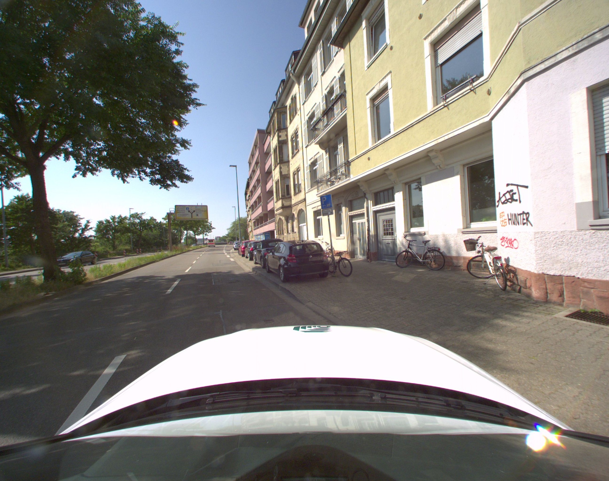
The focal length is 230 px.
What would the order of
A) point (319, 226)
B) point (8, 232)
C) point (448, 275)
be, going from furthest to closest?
point (8, 232) → point (319, 226) → point (448, 275)

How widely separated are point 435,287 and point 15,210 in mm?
41593

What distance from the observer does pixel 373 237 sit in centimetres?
1134

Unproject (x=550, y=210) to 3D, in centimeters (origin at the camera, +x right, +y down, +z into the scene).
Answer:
(425, -50, 402)

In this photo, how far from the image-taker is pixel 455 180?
291 inches

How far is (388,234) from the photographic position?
11528mm

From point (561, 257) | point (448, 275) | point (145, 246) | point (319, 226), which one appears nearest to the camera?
point (561, 257)

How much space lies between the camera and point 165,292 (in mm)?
7352

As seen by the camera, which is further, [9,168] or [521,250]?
[9,168]

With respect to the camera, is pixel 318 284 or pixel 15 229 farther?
pixel 15 229

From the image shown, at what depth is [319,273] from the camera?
342 inches

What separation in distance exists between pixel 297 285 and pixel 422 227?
544 centimetres

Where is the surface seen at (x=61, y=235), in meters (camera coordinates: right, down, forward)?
(-34.52, -0.56, 31.76)

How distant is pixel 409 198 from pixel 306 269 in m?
5.51

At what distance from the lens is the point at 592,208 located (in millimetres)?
3635

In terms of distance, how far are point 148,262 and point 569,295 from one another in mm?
24027

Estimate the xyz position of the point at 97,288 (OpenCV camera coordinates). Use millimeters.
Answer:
(-8177, 1908, 8821)

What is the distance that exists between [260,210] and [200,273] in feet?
76.5

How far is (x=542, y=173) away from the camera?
409 cm

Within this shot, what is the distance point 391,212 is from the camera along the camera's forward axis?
1034cm

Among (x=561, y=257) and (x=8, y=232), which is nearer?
(x=561, y=257)

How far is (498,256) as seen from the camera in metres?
4.92

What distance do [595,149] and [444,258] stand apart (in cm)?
452
